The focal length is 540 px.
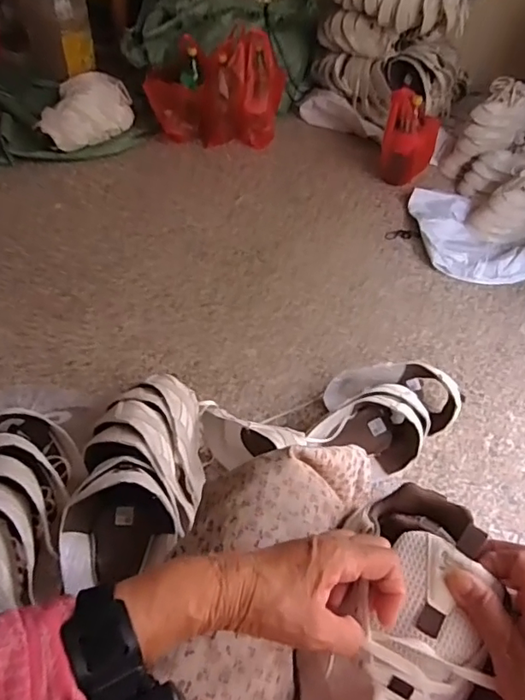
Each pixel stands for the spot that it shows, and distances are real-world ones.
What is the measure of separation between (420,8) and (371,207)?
0.613 meters

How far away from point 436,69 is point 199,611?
1.830 metres

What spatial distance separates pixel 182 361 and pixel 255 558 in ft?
2.534

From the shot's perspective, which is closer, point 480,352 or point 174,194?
point 480,352

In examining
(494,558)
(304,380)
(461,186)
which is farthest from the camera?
(461,186)

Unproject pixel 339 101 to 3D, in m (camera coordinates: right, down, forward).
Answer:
(0.248, -0.804, 1.753)

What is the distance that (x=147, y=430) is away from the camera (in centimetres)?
82.2

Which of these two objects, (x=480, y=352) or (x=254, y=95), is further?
(x=254, y=95)

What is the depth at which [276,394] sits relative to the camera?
1.063 m

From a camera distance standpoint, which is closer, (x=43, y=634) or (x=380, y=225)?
(x=43, y=634)

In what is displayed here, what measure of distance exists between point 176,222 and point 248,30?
0.629 meters

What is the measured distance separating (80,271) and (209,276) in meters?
0.296

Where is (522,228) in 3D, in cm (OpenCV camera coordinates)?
(69.2, -32.4, 144.1)

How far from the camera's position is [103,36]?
1798mm

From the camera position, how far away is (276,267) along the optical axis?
4.332 feet

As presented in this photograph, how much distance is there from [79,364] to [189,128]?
0.877 m

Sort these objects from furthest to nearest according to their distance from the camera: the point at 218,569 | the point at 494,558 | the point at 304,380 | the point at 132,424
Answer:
the point at 304,380
the point at 132,424
the point at 494,558
the point at 218,569

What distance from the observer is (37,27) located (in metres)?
1.585

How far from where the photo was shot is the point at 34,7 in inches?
61.40

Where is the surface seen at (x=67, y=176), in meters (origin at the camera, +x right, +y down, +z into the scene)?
(-0.532, -0.473, 1.481)

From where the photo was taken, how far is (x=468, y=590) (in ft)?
1.218

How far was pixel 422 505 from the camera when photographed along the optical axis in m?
0.444

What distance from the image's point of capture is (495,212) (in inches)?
56.50
